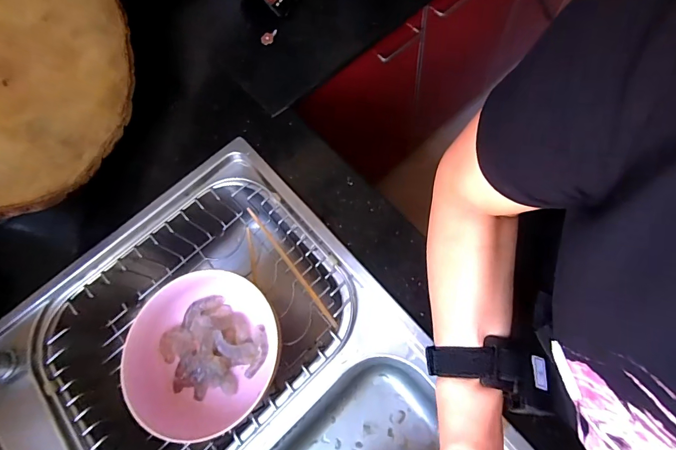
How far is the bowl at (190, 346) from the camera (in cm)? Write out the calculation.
Opposite edges: (197, 270), (197, 444)
Actual size ~ 21.8 cm
Size in pixels = 444 - 270 = 174 px
Focal length ~ 390 px
Distance = focal length * actual size / size in pixels = 390 * 21.8 / 174 = 48.9 cm
